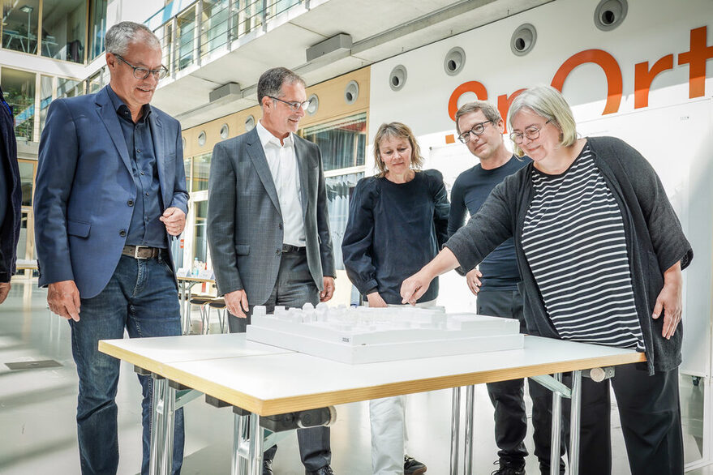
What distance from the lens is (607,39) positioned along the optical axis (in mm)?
4680

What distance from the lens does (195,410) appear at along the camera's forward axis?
3516 millimetres

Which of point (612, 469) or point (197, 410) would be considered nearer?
point (612, 469)

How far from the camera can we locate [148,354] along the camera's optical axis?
1196mm

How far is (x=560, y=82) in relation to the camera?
5016 millimetres

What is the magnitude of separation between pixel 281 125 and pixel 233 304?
725 mm

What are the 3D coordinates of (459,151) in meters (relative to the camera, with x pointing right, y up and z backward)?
(1.05, 0.88, -5.86)

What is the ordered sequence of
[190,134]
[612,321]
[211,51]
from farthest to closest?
[190,134] → [211,51] → [612,321]

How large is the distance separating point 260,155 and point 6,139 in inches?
33.3

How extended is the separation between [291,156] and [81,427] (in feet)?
4.02

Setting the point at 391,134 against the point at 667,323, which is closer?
the point at 667,323

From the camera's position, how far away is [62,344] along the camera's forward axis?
557cm

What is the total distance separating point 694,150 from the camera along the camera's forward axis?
399 centimetres

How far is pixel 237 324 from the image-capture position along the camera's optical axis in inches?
88.2

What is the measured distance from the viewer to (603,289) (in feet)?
5.25

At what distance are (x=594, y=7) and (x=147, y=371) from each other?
479cm

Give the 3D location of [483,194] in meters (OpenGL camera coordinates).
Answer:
(0.54, 0.18, -2.45)

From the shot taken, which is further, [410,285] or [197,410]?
[197,410]

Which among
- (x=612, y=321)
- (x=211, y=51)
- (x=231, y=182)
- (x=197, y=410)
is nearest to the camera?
(x=612, y=321)

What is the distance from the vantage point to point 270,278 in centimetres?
215

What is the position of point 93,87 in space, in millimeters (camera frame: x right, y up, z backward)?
(-6817, 3903, -14914)

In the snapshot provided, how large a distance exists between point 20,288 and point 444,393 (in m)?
11.6

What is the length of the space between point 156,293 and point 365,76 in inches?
232
